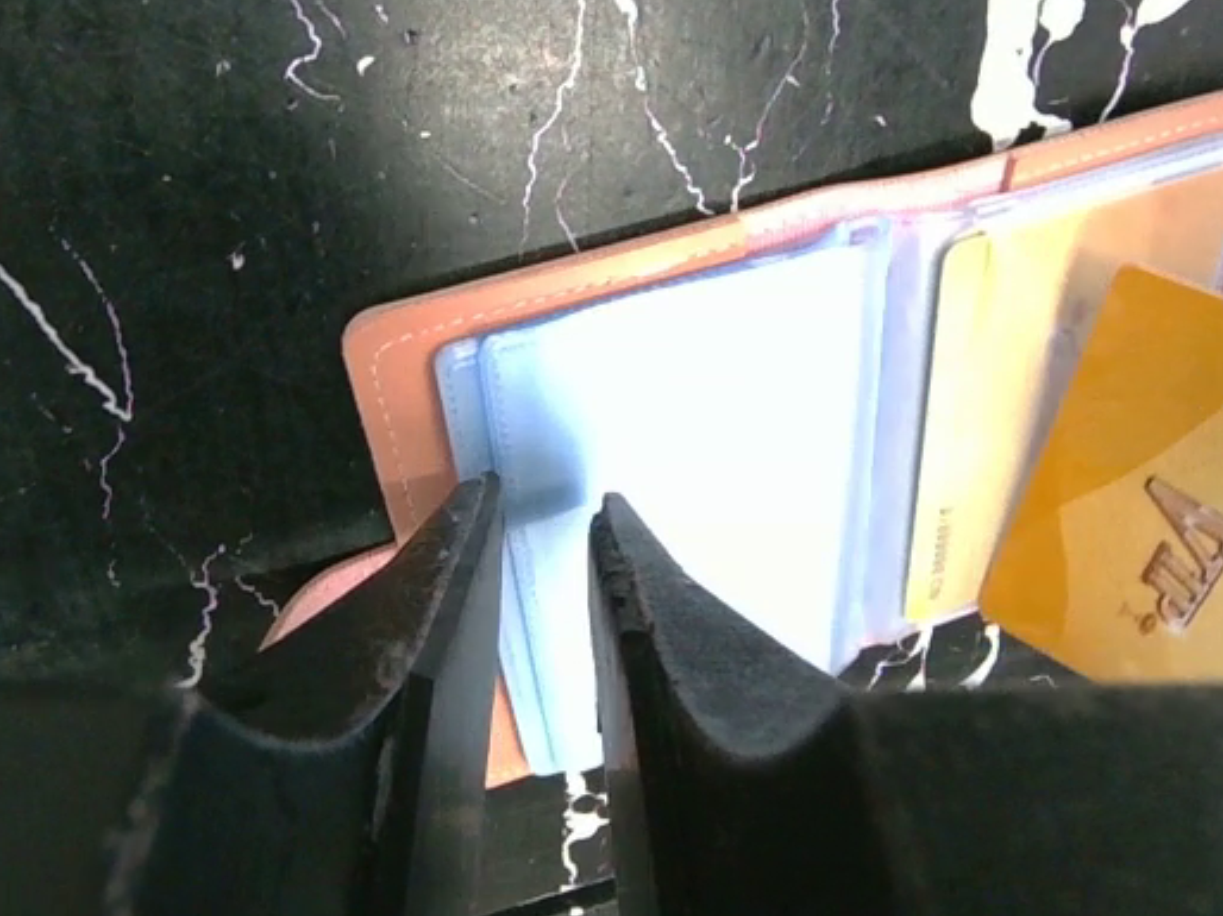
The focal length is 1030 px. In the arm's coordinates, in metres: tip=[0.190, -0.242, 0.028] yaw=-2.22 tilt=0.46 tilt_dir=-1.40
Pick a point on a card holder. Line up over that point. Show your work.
Card holder: pixel (684, 396)
Spot straight below the gripper: (518, 464)
Offset right in the picture ≈ 0.026 m
Offset up in the picture ≈ 0.007 m
Picture right, in the arm's axes = (cos(yaw), sin(yaw)) = (cos(-2.22), sin(-2.22)) = (-0.605, -0.797)
Picture up, in the arm's axes = (-sin(yaw), cos(yaw)) = (0.797, -0.605)
Move = offset right · picture right + offset up · picture up = 0.026 · (-0.605, -0.797) + 0.007 · (0.797, -0.605) = (-0.010, -0.025) m
Goal = tip + move = (0.190, -0.242) + (-0.010, -0.025) = (0.180, -0.267) m
Length of the move = √((-0.010)² + (-0.025)²) = 0.027 m
Lined up to begin with (within 0.02 m)? 0.027 ≥ 0.02, so no
